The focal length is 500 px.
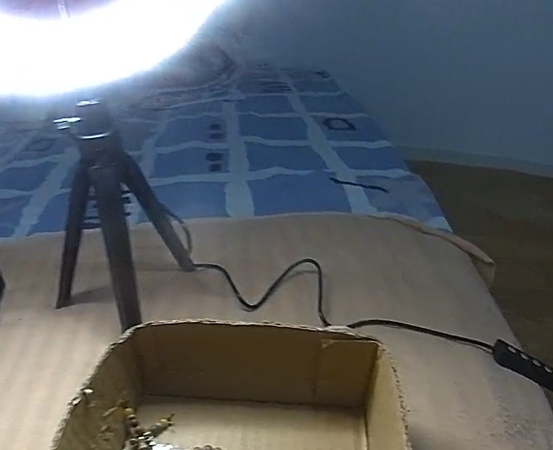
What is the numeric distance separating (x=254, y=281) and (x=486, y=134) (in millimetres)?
1566

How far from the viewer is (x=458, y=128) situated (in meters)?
1.736

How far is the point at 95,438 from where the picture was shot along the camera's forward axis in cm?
25.6

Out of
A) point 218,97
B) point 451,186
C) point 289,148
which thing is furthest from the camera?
point 451,186

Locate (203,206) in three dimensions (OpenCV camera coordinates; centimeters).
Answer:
(-9.2, -2.5, 64.0)

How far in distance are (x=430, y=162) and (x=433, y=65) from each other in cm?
35.6

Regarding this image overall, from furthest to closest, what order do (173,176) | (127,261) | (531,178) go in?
(531,178), (173,176), (127,261)

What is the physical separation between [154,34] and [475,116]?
1.642 m

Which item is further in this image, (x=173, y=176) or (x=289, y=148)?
(x=289, y=148)

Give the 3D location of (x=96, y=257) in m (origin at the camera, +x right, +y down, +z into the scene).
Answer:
(-0.190, 0.030, 0.512)

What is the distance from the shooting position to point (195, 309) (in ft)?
1.416

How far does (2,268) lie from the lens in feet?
1.646

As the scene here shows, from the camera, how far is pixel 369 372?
307mm

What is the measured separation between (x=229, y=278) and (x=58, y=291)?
0.170 m

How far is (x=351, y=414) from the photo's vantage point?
0.316 meters

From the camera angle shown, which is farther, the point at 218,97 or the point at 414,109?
the point at 414,109

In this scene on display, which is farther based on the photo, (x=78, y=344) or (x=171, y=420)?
(x=78, y=344)

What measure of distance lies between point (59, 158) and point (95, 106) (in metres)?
0.572

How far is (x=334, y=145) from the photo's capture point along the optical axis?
875 millimetres

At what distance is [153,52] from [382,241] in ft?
1.067

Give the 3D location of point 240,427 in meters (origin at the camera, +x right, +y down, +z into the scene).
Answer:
(-0.022, 0.130, 0.304)

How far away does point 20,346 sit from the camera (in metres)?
0.387

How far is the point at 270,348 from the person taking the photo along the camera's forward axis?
0.311 metres
